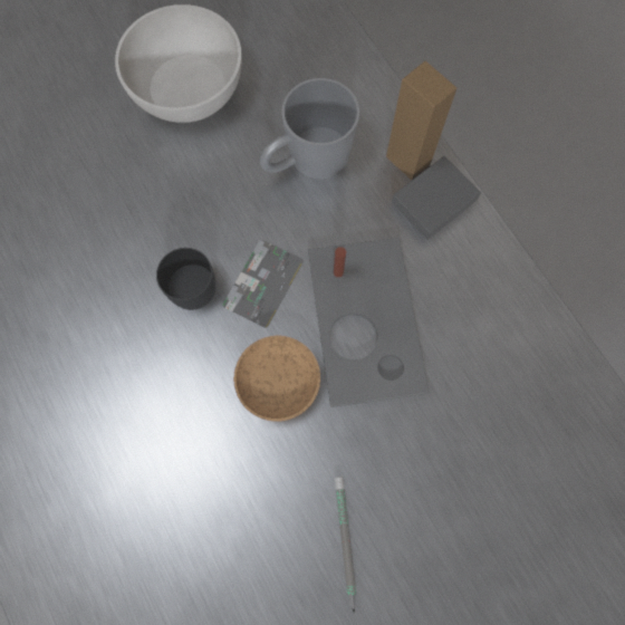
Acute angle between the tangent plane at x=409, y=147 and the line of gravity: 0 degrees
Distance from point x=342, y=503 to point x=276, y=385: 131 millimeters
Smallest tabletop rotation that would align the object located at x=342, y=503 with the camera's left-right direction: 84 degrees
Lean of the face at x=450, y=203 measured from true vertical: 90 degrees
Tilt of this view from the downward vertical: 17 degrees
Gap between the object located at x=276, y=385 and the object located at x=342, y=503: 69 millimeters
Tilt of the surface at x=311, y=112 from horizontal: 85 degrees
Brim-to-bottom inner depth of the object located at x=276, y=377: 16 millimeters
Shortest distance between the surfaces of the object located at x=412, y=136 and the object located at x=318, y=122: 36 millimeters
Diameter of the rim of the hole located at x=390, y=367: 27 millimeters
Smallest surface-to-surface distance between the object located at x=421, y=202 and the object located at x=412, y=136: 5 millimeters
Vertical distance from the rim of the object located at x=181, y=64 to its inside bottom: 51 millimeters
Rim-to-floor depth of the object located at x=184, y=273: 39 millimeters
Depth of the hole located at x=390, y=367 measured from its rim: 7 millimeters
